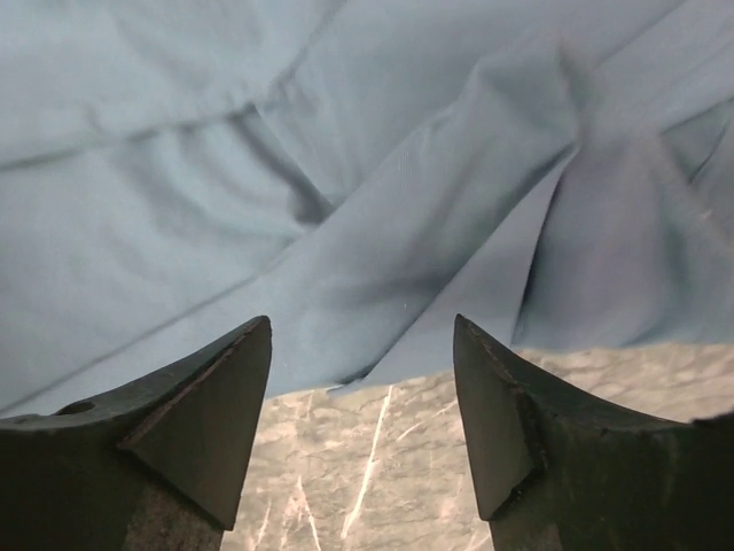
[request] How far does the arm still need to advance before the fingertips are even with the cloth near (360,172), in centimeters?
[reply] 10.0 centimeters.
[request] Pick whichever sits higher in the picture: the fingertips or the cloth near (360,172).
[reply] The cloth near (360,172).
